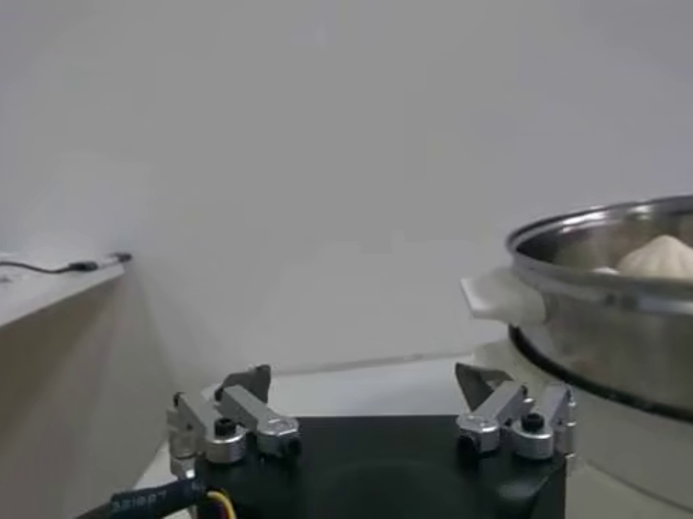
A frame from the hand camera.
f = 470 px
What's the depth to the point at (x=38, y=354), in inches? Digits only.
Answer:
28.7
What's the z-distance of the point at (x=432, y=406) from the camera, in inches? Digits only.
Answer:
21.9
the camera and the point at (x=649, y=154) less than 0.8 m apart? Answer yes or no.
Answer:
Yes.
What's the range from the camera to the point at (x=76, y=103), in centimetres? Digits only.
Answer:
65.2
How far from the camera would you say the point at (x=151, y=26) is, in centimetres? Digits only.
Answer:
62.6
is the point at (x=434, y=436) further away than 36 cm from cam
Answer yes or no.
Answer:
No.
